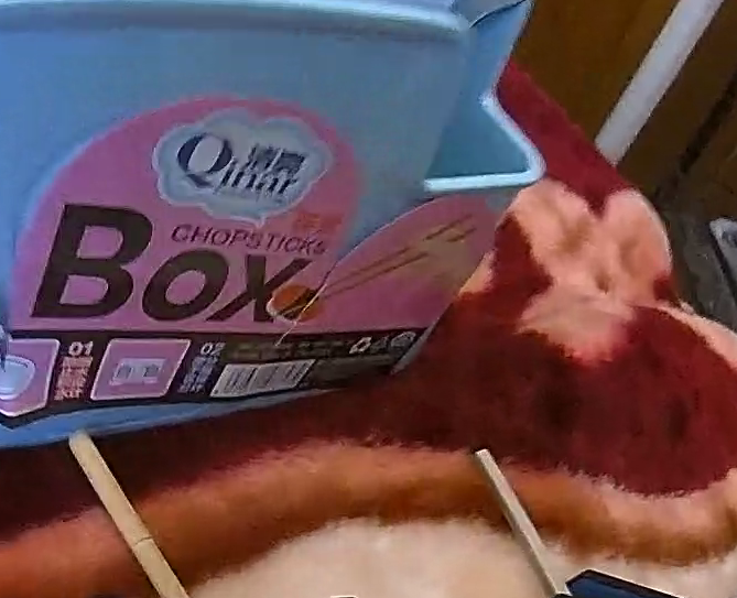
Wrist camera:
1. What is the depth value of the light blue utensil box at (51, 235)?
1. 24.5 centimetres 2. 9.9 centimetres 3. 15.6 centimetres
2
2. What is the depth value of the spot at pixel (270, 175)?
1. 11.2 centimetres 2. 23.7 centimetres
1
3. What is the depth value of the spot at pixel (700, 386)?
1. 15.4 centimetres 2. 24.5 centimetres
2
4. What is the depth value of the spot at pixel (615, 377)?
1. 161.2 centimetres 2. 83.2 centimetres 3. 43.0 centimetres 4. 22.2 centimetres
4
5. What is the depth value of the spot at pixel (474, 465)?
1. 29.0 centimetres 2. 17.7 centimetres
2
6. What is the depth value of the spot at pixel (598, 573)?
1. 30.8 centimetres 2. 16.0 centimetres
2
